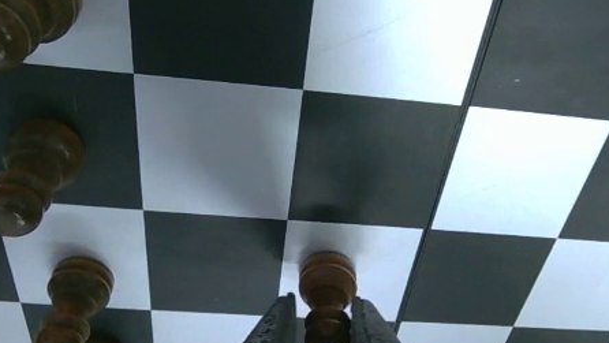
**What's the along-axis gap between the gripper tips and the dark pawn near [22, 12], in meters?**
I'd say 0.008 m.

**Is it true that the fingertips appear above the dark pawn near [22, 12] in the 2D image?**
No.

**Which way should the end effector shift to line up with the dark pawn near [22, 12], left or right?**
I'd say left.

